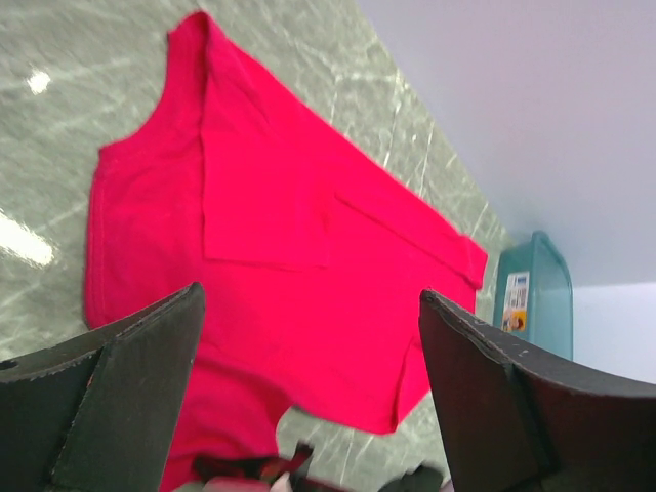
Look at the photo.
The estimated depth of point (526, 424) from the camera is 7 cm.
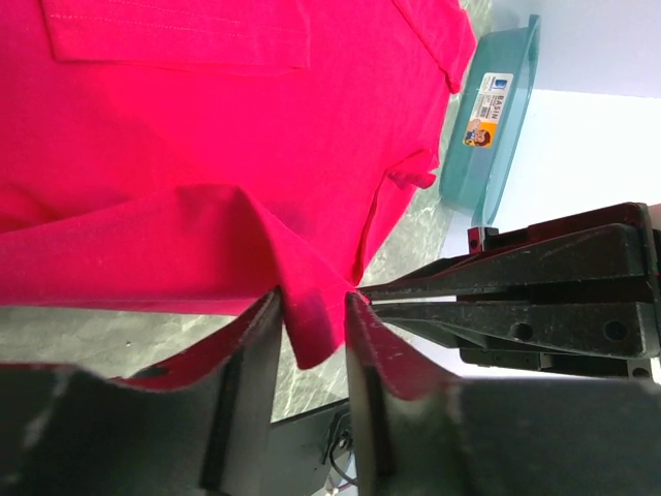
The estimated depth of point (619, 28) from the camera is 67 cm.
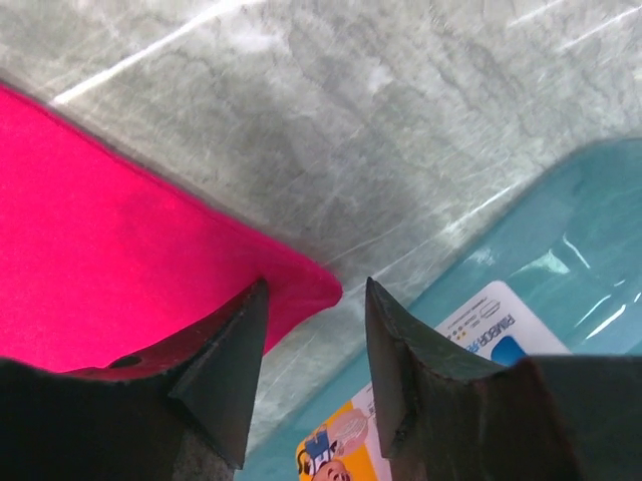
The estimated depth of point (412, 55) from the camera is 12 cm.
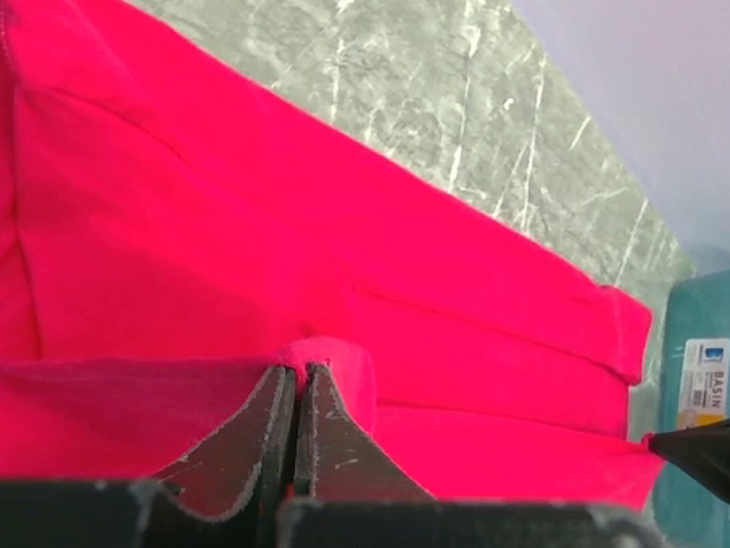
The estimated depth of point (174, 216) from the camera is 31 cm.
